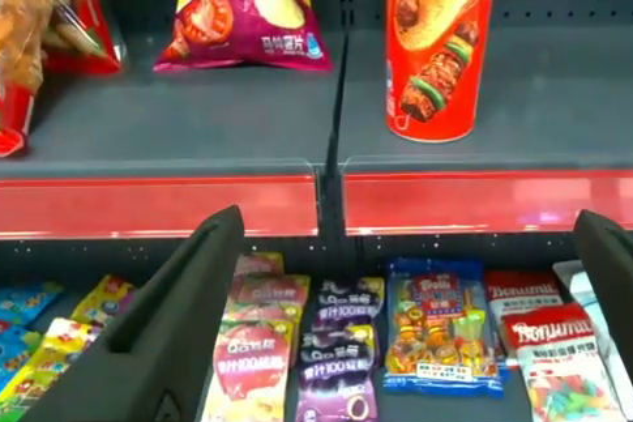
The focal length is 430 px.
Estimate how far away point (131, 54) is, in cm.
44.0
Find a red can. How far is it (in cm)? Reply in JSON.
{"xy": [435, 65], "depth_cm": 25.9}
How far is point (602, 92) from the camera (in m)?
0.340
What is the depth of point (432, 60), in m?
0.258
